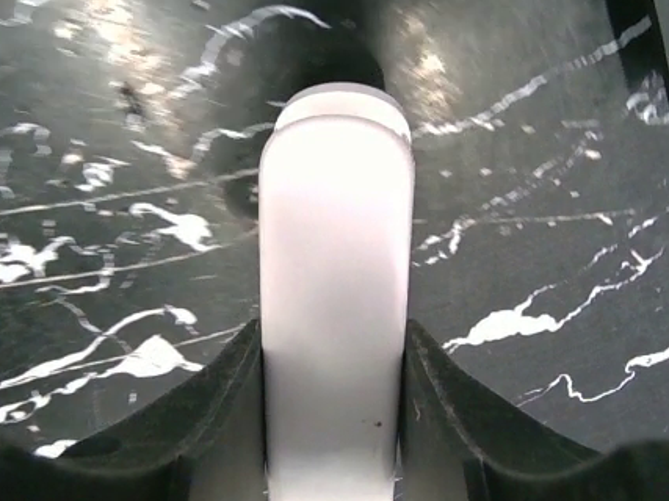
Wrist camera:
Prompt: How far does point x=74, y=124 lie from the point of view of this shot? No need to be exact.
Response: About 15 cm.

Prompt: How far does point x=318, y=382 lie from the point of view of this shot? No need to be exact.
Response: About 12 cm.

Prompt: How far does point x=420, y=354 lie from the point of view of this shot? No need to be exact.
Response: About 12 cm.

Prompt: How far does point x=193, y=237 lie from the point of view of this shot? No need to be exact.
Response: About 17 cm.

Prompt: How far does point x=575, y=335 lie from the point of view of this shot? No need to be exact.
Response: About 19 cm.

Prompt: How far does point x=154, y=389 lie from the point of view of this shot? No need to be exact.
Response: About 20 cm.

